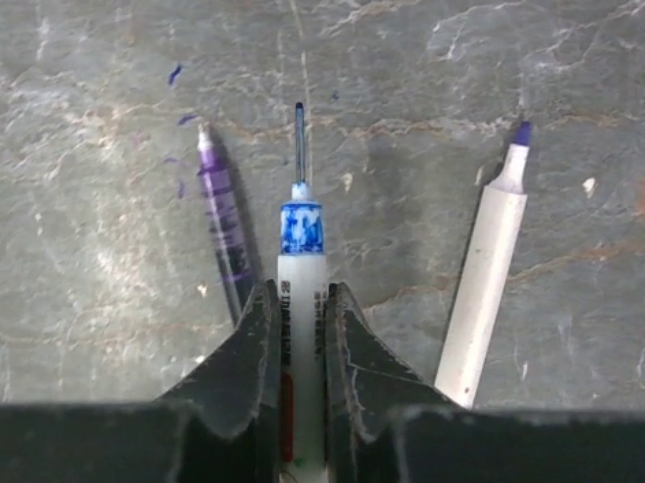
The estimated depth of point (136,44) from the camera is 17.4 cm.
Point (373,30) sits 17.0 cm from the camera.
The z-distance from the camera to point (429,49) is 17.1 cm.
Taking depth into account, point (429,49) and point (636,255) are 8.9 cm apart.
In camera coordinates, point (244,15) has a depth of 17.0 cm.
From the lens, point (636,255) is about 18.1 cm away.
